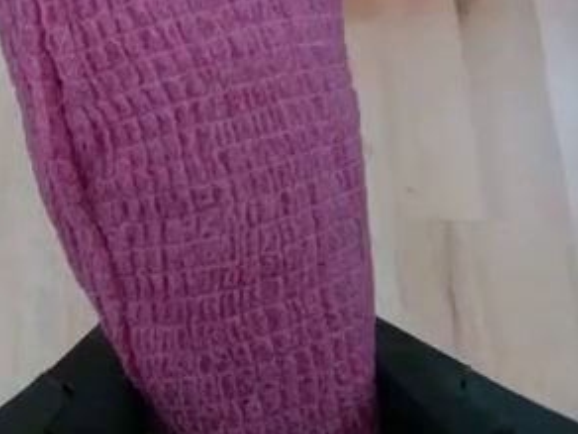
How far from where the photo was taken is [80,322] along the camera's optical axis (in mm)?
253

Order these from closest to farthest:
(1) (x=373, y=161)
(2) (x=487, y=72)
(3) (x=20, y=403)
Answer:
(3) (x=20, y=403)
(1) (x=373, y=161)
(2) (x=487, y=72)

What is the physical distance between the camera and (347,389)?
0.255 feet

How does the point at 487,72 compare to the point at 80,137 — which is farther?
the point at 487,72

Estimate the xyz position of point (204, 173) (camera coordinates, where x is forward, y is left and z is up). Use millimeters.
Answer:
(71, 9, 5)

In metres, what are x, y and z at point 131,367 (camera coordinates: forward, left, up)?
(0.072, 0.018, -0.017)

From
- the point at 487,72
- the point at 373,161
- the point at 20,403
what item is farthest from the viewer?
the point at 487,72

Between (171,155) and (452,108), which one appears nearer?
(171,155)

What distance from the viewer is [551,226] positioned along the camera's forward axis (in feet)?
1.106

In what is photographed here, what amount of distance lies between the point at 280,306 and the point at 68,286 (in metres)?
0.202

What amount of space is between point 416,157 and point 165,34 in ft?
0.869

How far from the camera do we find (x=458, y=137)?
33.4 centimetres

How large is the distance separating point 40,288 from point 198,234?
0.203 m

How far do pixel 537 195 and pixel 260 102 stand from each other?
29.5 centimetres

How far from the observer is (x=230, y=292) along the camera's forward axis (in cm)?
7.3

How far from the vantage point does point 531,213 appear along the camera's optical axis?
336 mm

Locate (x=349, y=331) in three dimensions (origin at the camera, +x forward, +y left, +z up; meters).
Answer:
(0.078, -0.007, -0.013)

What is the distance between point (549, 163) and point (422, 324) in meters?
0.112

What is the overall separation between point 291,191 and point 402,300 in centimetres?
23.6

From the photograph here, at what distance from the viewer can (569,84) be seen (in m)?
0.363

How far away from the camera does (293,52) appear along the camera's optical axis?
74mm

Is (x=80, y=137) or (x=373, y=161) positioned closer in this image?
(x=80, y=137)

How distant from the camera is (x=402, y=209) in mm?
313
